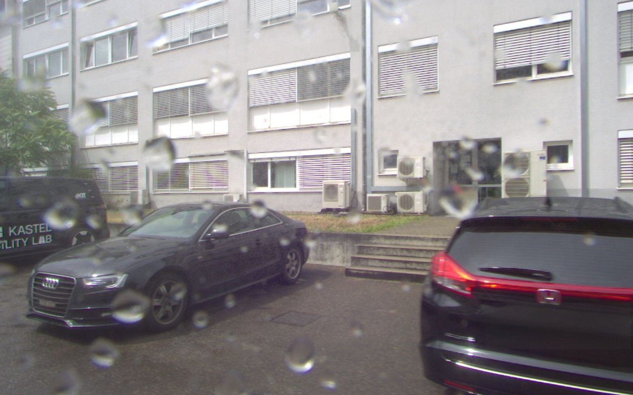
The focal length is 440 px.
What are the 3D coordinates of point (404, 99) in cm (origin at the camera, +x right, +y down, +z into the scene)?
(276, -296, 1370)

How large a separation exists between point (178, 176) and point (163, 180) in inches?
38.3

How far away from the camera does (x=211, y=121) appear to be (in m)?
17.7

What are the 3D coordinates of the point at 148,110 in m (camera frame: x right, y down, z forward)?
(-7.56, -3.77, 19.25)

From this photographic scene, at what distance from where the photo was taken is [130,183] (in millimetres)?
20039

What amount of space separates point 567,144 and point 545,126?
2.37 ft

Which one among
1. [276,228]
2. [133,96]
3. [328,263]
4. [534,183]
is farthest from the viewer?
[133,96]

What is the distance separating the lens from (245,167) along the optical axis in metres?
16.6

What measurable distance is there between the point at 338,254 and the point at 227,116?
407 inches

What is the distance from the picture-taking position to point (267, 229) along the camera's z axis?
6.76 m

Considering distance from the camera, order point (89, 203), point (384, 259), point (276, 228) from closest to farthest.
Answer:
point (276, 228) < point (384, 259) < point (89, 203)

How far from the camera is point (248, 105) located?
54.4 ft

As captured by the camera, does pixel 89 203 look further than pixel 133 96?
No

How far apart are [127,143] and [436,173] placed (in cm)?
1411

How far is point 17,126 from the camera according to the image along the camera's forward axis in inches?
683

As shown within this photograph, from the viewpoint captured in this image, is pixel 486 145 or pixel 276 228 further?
pixel 486 145

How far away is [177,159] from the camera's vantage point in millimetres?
18402

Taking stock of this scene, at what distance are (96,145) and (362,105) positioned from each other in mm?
14237

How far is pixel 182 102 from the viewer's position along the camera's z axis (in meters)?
18.3

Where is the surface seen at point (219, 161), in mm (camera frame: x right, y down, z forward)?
(-3913, -1397, 17368)

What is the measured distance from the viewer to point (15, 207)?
344 inches

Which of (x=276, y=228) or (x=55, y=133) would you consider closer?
(x=276, y=228)

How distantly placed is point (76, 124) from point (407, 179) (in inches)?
684
